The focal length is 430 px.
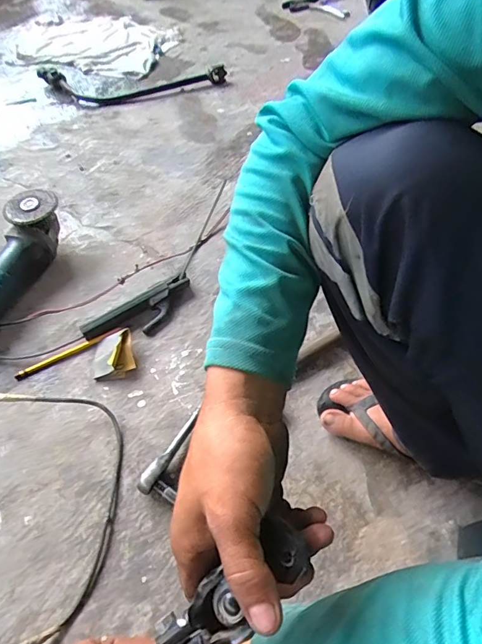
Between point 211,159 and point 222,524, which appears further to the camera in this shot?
point 211,159

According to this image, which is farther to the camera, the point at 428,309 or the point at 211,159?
the point at 211,159

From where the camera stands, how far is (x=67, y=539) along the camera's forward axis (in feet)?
1.75

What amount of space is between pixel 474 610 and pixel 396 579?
0.05 meters

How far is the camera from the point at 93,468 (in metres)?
0.58

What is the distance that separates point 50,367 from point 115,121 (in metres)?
0.69

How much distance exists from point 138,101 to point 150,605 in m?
1.13

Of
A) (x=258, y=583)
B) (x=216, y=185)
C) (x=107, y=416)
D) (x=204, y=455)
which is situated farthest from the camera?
(x=216, y=185)

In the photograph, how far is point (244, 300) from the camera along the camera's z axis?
291 mm

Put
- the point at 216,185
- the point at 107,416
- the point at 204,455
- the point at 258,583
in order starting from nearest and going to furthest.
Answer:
the point at 258,583 < the point at 204,455 < the point at 107,416 < the point at 216,185

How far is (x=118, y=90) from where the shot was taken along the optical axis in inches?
47.55

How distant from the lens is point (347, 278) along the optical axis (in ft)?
0.95

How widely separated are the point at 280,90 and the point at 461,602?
1.22 meters

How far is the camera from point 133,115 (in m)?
1.08

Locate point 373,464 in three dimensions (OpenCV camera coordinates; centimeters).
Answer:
(17.6, 18.8, 56.9)

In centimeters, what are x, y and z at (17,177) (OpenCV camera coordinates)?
(-48.0, -31.1, 93.0)

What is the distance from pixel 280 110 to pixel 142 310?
45.0 cm

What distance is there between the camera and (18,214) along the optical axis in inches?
28.78

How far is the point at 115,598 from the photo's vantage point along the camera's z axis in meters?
0.50

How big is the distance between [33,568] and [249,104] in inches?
42.22

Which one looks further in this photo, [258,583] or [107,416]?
[107,416]

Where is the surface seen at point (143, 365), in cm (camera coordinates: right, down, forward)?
(-15.1, 6.7, 66.9)

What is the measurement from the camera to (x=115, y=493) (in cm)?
56.1
